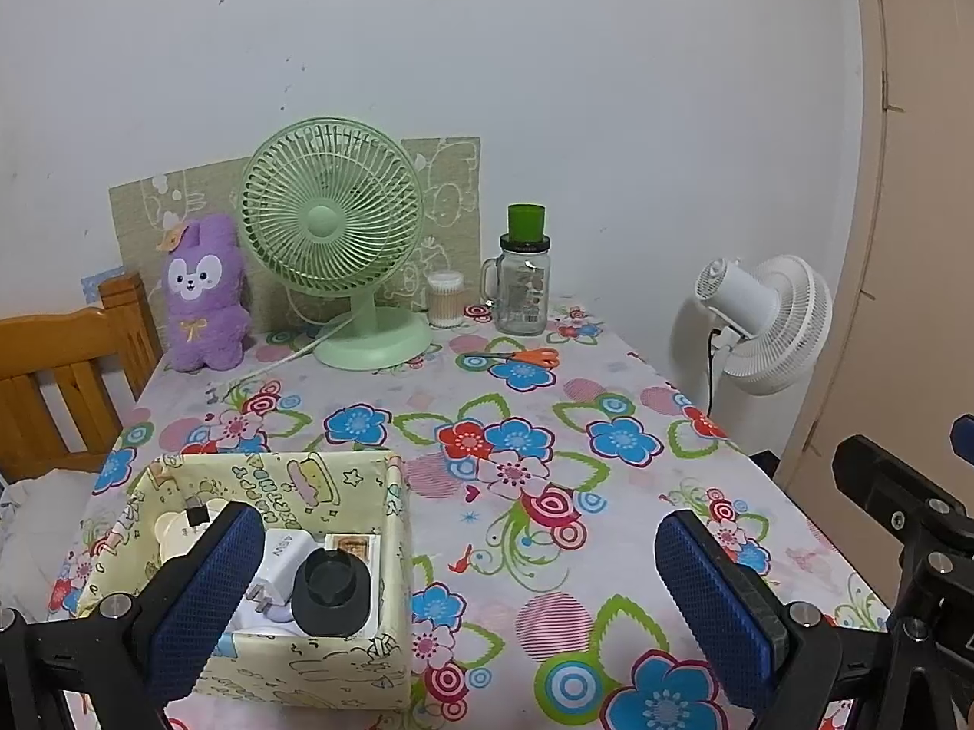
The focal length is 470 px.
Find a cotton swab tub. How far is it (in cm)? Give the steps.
Pixel: (446, 298)
Edge pixels: (445, 271), (445, 328)
Size in pixels = 328 - 271 = 57 px
Actual size ≈ 8.7 cm
Distance from the camera = focal length · actual size / size in pixels = 470 · 8.7 / 57 = 71.7 cm
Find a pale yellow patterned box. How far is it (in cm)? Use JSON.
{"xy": [329, 668], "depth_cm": 19.9}
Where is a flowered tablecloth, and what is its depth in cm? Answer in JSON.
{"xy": [529, 450], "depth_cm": 46.9}
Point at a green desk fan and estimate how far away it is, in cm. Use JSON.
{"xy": [333, 235], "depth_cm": 48.5}
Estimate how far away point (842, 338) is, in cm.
100.1
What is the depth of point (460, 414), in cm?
52.5
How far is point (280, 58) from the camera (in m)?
0.54
